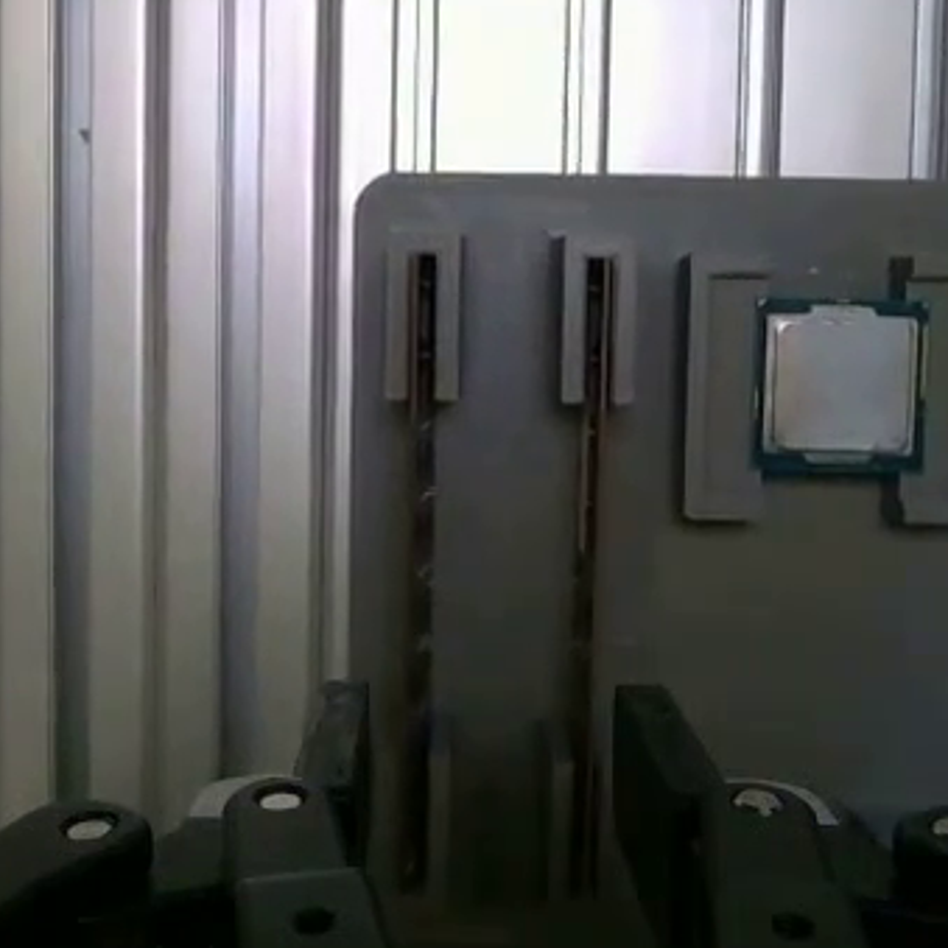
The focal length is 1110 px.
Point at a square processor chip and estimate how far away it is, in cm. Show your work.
Location: (840, 406)
Opposite edges: (838, 474), (843, 301)
Span in pixels = sqrt((843 - 838)**2 + (474 - 301)**2) = 173 px
Real span ~ 3.7 cm
Distance = focal length * real span / span in pixels = 1110 * 3.7 / 173 = 23.7 cm
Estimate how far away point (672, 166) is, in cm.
24.9
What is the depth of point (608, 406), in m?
0.240
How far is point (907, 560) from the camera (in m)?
0.246
